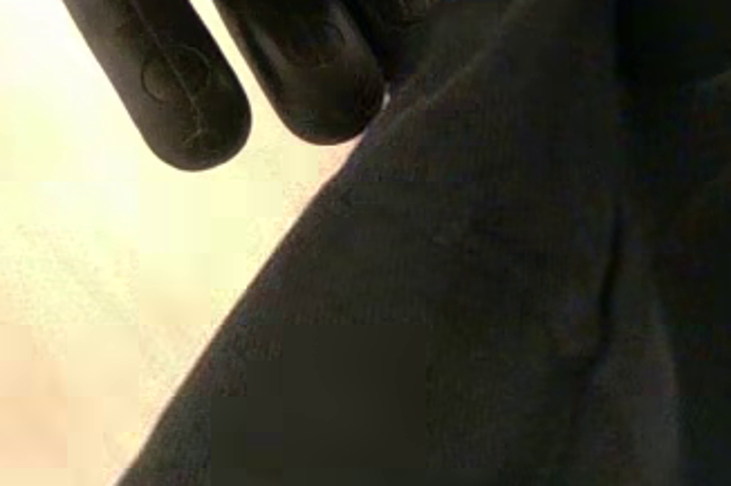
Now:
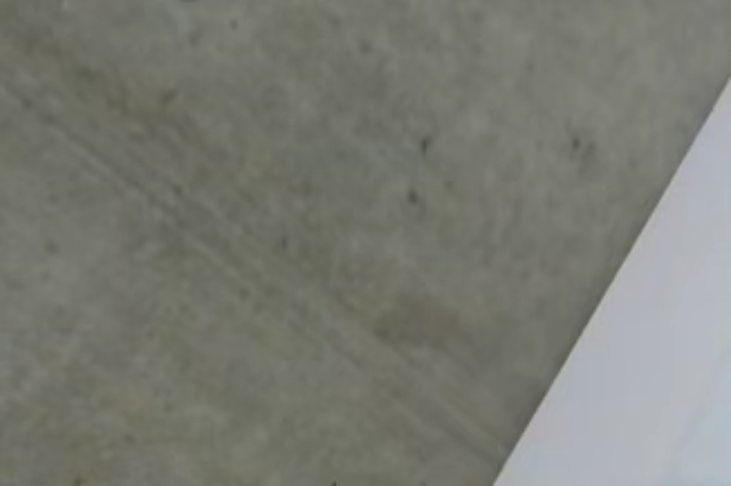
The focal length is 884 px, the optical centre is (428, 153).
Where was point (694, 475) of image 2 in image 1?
out of view
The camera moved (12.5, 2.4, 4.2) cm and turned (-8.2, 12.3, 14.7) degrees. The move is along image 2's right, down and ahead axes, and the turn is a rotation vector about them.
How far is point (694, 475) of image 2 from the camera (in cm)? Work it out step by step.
Same point in image 1: out of view, so can't triangulate
Depth ≈ 39.5 cm
